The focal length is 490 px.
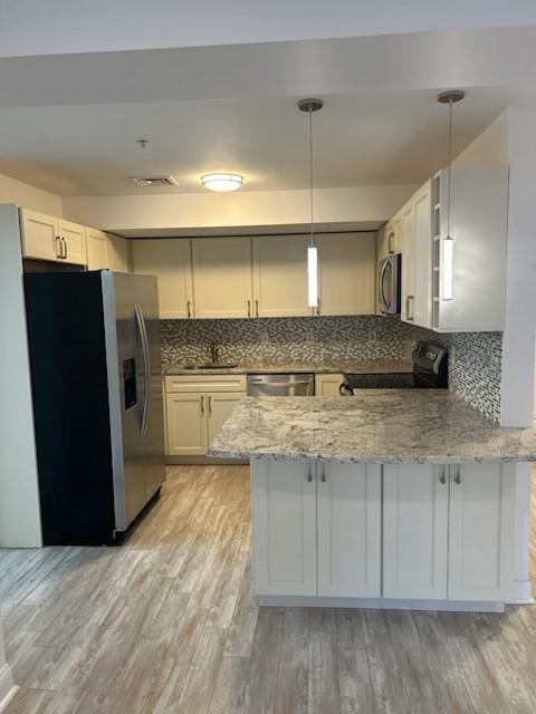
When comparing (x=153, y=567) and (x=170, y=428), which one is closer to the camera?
(x=153, y=567)

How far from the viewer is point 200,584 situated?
2703 millimetres

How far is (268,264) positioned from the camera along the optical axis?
185 inches

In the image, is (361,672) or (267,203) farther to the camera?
(267,203)

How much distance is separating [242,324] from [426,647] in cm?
351

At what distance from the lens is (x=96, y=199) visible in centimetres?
412

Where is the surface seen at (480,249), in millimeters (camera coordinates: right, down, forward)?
(1024, -519, 2359)

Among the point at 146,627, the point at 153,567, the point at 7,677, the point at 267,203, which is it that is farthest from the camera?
the point at 267,203

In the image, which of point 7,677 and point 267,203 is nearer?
point 7,677

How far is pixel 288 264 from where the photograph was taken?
15.3 ft

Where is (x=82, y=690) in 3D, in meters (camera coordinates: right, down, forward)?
(-0.75, 1.34, 1.97)

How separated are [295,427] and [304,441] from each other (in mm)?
253

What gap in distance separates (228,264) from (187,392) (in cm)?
127

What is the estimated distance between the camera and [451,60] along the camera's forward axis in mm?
1528

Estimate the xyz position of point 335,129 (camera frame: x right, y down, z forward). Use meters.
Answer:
(0.36, -1.22, 2.63)

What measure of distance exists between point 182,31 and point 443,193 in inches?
57.5

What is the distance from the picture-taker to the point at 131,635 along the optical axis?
7.52 ft

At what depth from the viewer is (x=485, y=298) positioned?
237 centimetres

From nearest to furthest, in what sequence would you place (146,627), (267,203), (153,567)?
1. (146,627)
2. (153,567)
3. (267,203)

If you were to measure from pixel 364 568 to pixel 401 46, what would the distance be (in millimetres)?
2145

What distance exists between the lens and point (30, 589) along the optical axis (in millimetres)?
2691

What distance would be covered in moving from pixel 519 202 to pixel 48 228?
279 cm

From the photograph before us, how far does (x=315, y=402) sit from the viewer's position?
121 inches
